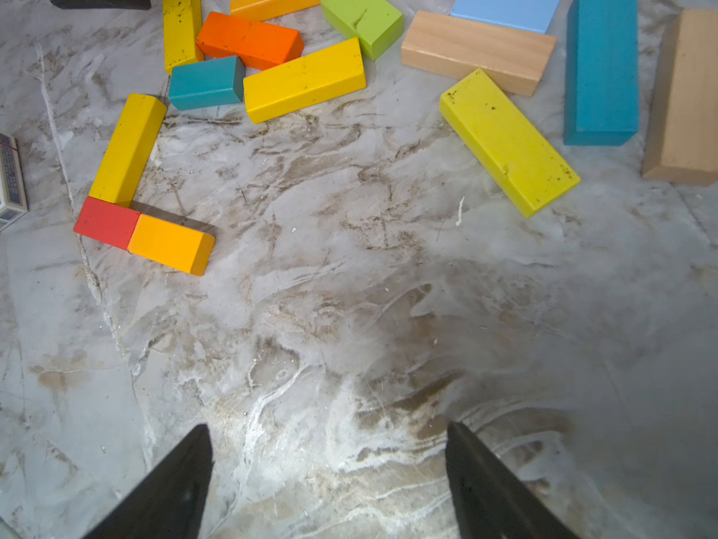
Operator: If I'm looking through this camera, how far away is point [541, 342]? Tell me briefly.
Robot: The z-distance from the camera to point [541, 342] is 17.7 cm.
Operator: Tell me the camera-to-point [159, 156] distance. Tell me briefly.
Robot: In this image, the depth of point [159, 156] is roughly 24.1 cm.
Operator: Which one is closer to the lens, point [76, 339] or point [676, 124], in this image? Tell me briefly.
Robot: The nearer to the camera, of point [76, 339] and point [676, 124], is point [676, 124].
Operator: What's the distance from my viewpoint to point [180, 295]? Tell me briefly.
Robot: The camera sees point [180, 295] at a depth of 21.5 cm.
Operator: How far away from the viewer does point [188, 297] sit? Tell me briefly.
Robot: Seen from the camera, point [188, 297] lies at a depth of 21.4 cm.
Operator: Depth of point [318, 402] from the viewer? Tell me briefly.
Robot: The z-distance from the camera to point [318, 402] is 18.7 cm.
